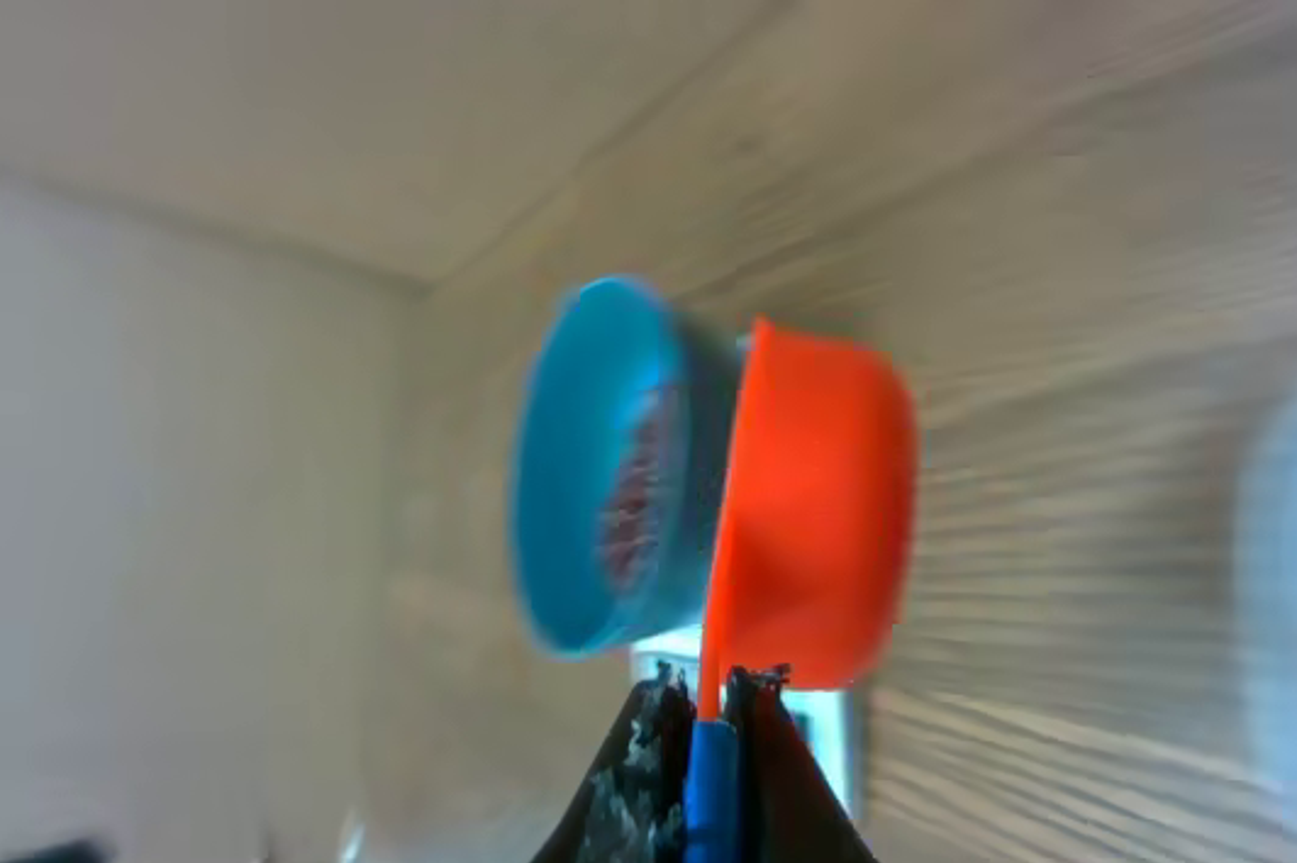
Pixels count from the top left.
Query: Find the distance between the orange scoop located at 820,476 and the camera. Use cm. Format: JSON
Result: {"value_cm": 11.4}
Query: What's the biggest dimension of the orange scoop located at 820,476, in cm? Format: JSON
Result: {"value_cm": 5.4}
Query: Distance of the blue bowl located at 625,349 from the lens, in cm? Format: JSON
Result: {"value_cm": 40.7}
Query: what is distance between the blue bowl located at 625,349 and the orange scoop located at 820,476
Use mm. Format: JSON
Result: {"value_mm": 304}
